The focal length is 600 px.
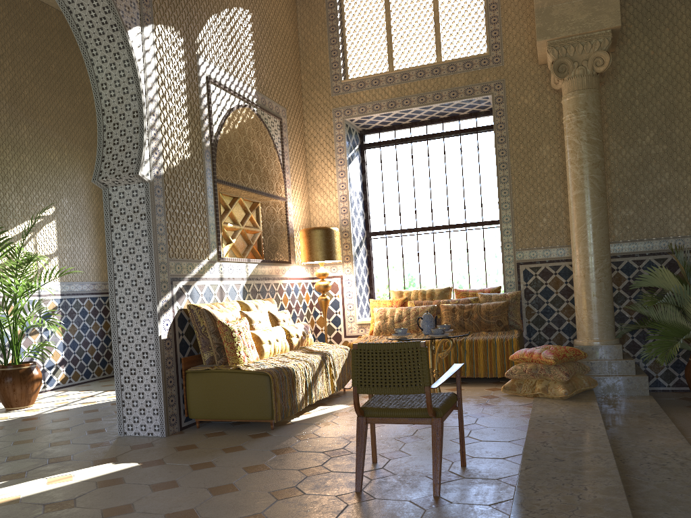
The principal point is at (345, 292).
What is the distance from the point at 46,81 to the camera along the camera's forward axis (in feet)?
40.4

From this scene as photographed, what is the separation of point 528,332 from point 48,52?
11155 mm

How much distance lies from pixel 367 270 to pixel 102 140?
6323 millimetres

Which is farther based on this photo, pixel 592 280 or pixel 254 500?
pixel 592 280

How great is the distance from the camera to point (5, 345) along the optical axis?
33.6 feet

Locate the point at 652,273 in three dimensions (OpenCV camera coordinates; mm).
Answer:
(4565, -281, 8893)

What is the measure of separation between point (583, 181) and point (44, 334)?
10.4 m

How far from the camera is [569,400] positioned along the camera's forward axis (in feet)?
26.1

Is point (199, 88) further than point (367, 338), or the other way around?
point (367, 338)

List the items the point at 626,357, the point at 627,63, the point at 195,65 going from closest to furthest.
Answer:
the point at 195,65, the point at 626,357, the point at 627,63

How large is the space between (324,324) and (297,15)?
6208mm

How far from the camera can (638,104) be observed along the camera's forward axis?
32.5ft

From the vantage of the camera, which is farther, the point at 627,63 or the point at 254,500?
the point at 627,63

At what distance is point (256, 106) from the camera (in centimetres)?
999

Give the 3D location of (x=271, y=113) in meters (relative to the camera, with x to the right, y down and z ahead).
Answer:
(-1.30, -3.15, 10.51)

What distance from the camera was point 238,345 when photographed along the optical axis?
7.55m

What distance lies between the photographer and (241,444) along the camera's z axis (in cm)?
666

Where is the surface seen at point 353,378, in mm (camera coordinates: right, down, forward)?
(69, 707, 4887)

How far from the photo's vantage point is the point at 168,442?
698 centimetres

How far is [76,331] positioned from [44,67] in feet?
18.0

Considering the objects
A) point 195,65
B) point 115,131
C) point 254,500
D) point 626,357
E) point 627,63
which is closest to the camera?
point 254,500

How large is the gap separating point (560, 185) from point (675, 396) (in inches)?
154

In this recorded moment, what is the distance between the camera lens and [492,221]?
38.3ft
